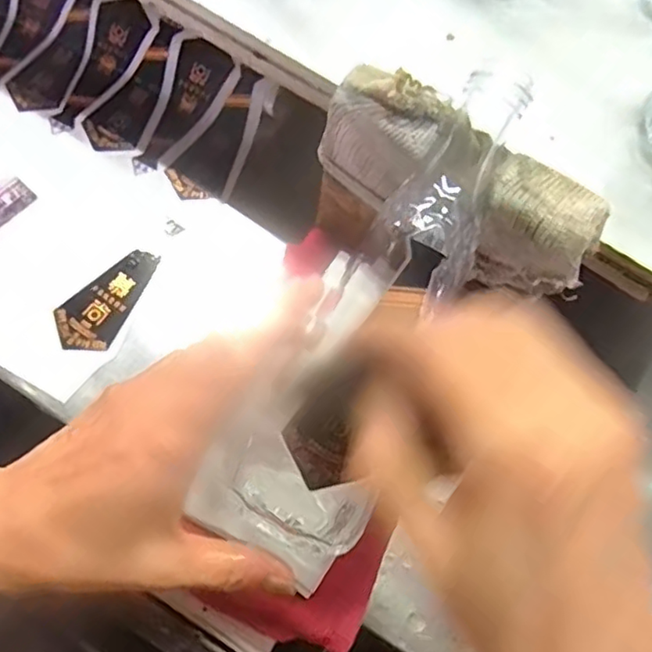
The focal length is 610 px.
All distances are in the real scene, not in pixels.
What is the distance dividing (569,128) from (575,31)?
0.182ft

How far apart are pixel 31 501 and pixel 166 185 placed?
228 mm

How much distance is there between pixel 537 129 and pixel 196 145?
0.23 metres

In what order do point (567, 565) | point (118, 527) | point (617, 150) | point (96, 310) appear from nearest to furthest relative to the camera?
point (567, 565) < point (118, 527) < point (617, 150) < point (96, 310)

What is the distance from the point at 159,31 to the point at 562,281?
321 mm

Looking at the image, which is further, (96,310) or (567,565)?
(96,310)

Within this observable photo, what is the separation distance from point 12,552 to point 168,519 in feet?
0.18

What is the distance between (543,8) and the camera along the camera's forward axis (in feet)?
1.01

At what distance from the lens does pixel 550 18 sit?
309mm

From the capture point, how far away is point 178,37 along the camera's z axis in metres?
0.41

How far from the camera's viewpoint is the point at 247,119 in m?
0.41

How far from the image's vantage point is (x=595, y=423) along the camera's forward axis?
155 millimetres

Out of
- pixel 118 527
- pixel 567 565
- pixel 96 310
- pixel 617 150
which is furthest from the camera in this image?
pixel 96 310

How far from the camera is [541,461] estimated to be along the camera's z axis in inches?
5.77

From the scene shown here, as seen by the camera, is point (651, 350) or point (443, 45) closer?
point (443, 45)

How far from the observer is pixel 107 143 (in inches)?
15.77

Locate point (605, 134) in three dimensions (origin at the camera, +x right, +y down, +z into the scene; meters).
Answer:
(0.135, -0.093, 0.294)

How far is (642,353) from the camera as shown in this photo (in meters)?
0.40

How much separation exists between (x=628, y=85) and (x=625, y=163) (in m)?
0.04

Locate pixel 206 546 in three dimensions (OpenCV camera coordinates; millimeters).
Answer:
(-47, 86, 239)

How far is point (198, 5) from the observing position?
30.1 cm

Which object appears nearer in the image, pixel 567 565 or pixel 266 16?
pixel 567 565

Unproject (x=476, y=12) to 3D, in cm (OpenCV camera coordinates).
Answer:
(7.6, -15.9, 30.8)
